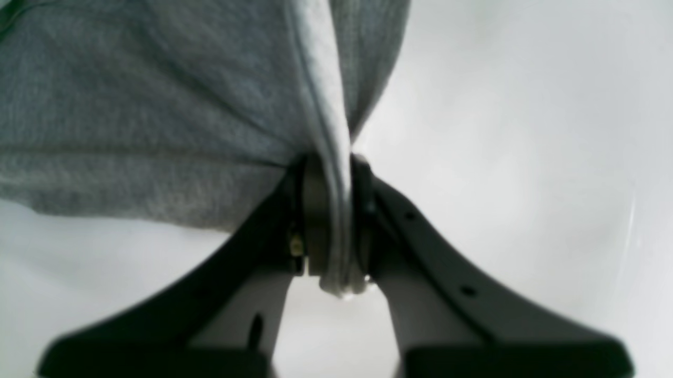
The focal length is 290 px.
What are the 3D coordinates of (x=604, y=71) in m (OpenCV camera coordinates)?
(0.149, -0.066, 0.158)

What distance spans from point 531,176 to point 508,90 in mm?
51

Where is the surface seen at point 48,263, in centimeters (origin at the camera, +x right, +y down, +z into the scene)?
(-14.7, 3.8, 14.4)

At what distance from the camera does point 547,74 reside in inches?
6.24

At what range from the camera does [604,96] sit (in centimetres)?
15.9

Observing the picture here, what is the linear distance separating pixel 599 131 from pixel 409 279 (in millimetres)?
170

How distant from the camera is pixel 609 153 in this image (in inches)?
6.42

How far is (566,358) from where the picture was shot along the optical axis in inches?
1.57

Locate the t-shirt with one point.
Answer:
[157,104]

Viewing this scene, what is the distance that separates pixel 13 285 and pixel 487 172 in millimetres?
260

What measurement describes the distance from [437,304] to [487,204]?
0.428 ft

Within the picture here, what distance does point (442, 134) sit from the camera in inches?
6.43

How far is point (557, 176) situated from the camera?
0.542ft

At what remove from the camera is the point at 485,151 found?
164mm

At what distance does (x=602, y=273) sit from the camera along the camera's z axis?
6.84 inches
